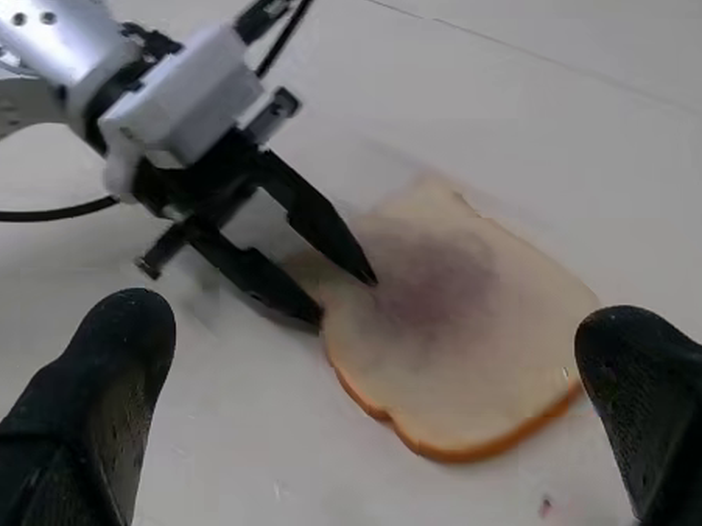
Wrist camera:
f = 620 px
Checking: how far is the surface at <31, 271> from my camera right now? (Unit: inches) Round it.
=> It's about 14 inches away.
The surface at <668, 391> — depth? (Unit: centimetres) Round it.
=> Roughly 8 centimetres from the viewpoint.
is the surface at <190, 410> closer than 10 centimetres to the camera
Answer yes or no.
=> No.
